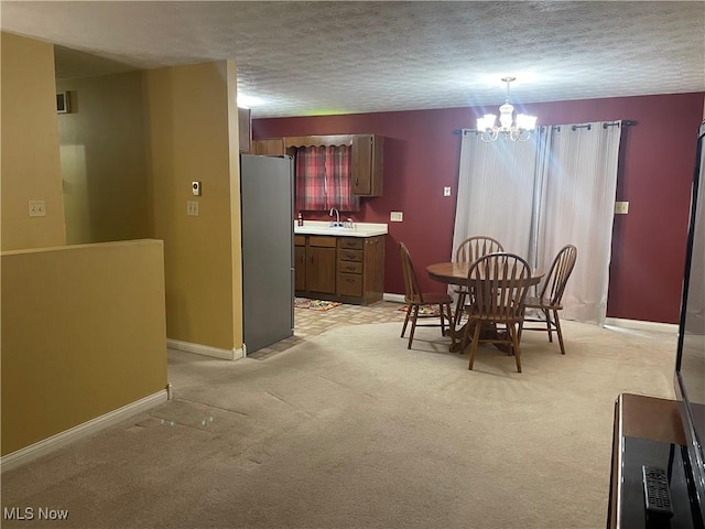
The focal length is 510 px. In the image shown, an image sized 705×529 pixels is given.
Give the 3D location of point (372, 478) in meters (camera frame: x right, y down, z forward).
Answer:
(0.09, 0.98, 2.36)

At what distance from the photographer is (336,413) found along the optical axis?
120 inches

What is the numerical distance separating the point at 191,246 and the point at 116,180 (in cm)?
99

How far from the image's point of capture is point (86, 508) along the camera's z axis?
211 cm

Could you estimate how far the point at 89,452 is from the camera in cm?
255

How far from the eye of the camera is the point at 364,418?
2.98 meters

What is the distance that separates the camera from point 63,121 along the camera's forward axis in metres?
4.59

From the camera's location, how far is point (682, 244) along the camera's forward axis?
4.87 m

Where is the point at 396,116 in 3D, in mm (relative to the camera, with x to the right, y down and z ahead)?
(514, -1751, 6070)

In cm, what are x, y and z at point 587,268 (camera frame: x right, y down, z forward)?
(238, 4, 520)

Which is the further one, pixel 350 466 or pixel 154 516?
pixel 350 466

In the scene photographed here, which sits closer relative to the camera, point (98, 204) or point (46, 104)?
point (46, 104)

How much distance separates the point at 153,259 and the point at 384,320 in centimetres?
283

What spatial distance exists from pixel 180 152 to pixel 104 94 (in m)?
0.99

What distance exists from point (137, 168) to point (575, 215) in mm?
4158

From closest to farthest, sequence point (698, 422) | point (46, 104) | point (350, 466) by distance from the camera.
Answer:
point (698, 422) → point (350, 466) → point (46, 104)

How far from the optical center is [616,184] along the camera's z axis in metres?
5.01

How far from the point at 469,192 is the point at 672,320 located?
2362 mm

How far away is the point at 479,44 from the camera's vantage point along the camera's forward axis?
10.5 feet

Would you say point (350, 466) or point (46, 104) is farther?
point (46, 104)

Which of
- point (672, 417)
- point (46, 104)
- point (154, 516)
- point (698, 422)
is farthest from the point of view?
point (46, 104)

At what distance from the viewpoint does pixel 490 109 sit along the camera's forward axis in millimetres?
5566

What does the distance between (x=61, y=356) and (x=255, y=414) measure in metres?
1.07
